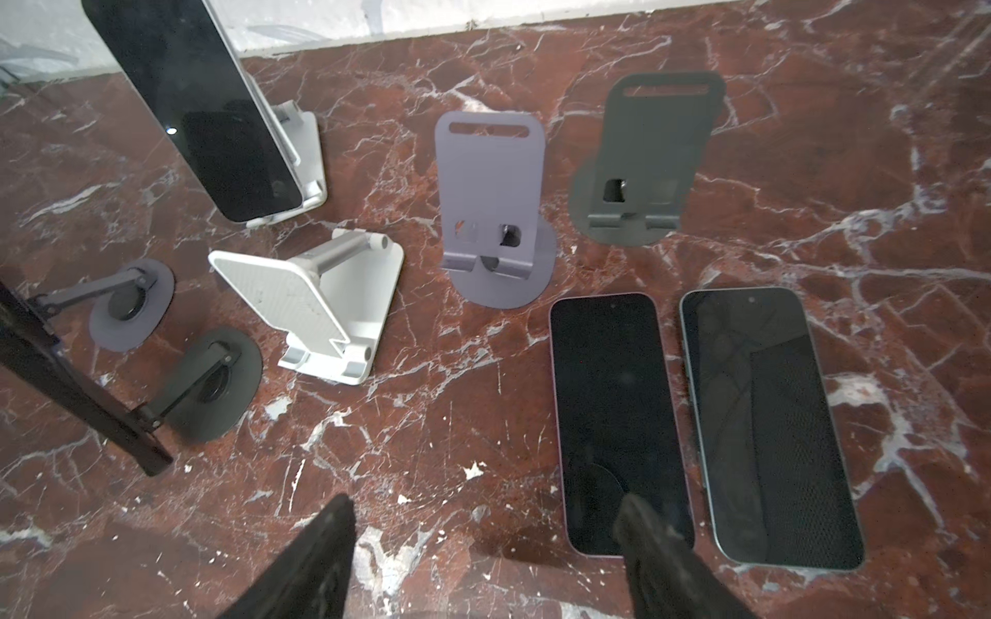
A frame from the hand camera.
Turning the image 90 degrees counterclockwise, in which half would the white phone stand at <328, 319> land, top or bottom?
bottom
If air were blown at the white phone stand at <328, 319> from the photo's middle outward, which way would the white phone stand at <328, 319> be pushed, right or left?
left
